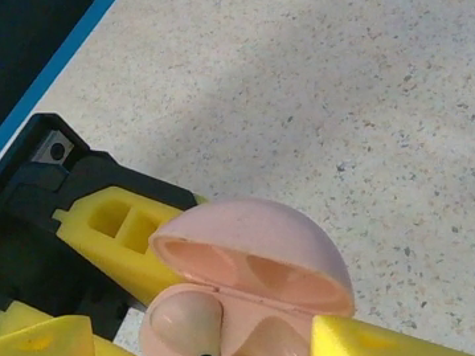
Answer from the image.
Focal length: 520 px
lens-to-earbud distance (inches) ... 4.3
the earbud width, estimated (inches) ... 0.6
the case lid len (inches) ... 1.5
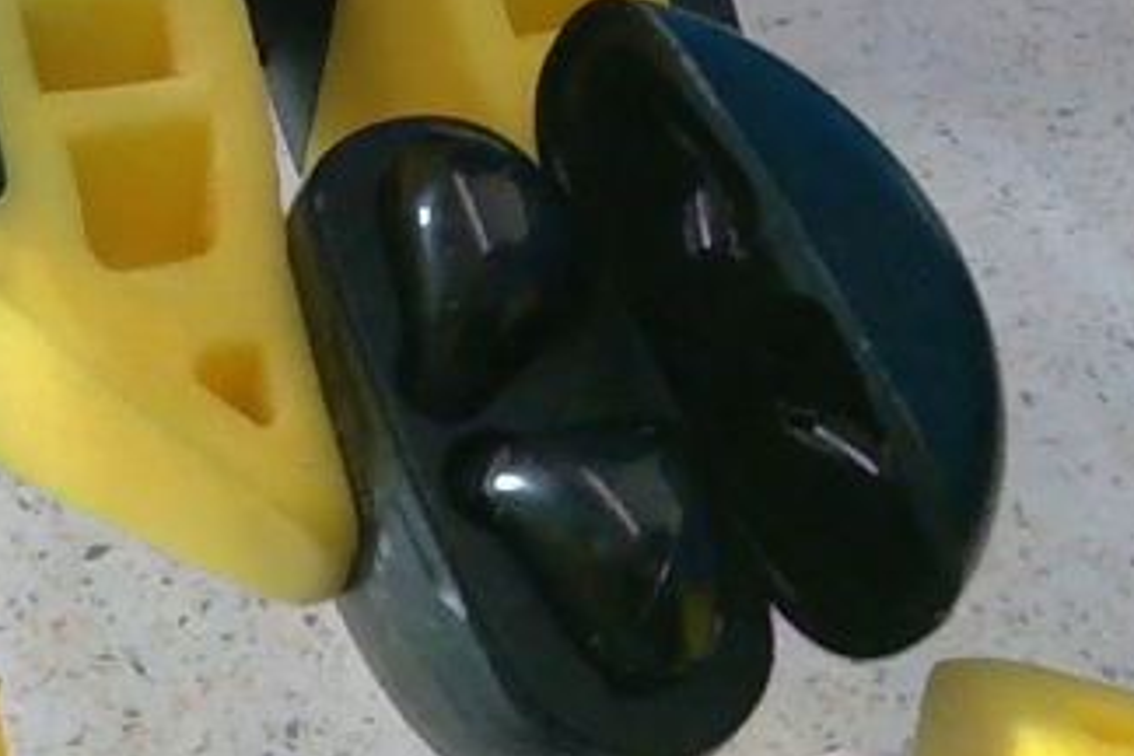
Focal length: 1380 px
lens-to-black earbud at 596,505 distance (inches) ... 3.3
the black earbud at 596,505 width, estimated (inches) ... 0.7
